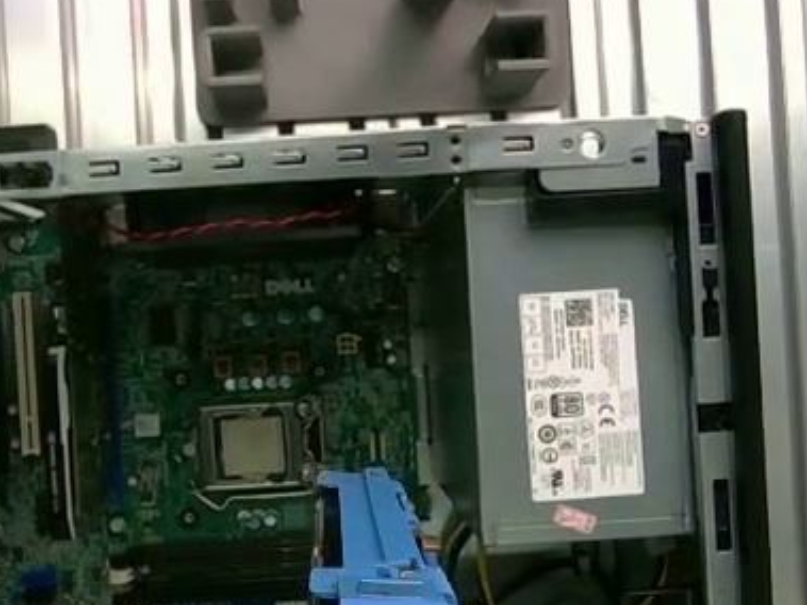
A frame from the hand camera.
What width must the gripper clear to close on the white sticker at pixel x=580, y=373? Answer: about 0.041 m
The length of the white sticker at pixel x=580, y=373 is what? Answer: about 0.076 m
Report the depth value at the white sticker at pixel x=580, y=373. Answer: about 0.314 m
